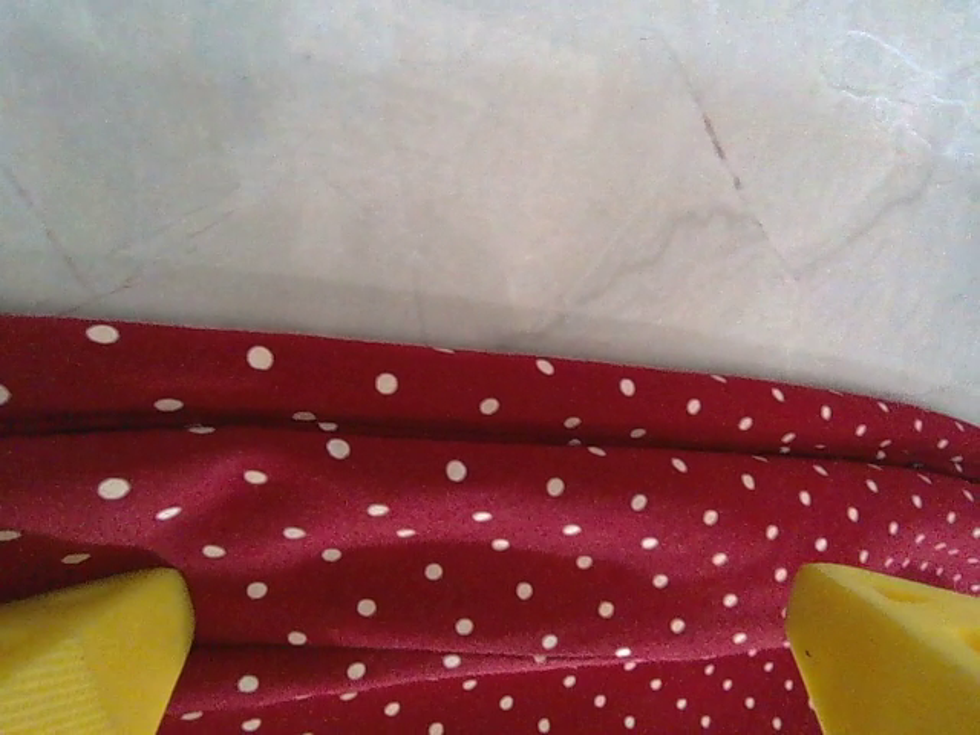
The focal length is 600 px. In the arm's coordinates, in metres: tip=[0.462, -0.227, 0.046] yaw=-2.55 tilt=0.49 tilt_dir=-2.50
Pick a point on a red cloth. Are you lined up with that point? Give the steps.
Red cloth: at (423, 539)
Going straight down, the gripper lands at: (464, 566)
Offset right in the picture ≈ -0.007 m
Offset up in the picture ≈ 0.008 m
Picture right, in the arm's axes = (cos(yaw), sin(yaw)) = (cos(-2.55), sin(-2.55)) = (-0.830, -0.558)
Picture up, in the arm's axes = (-sin(yaw), cos(yaw)) = (0.558, -0.830)
Move = offset right · picture right + offset up · picture up = -0.007 · (-0.830, -0.558) + 0.008 · (0.558, -0.830) = (0.010, -0.003) m
Target = tip + move = (0.462, -0.227) + (0.010, -0.003) = (0.472, -0.230) m
Length of the move = √(0.010² + (-0.003)²) = 0.010 m
Lined up (within 0.02 m)? 0.010 < 0.02, so yes
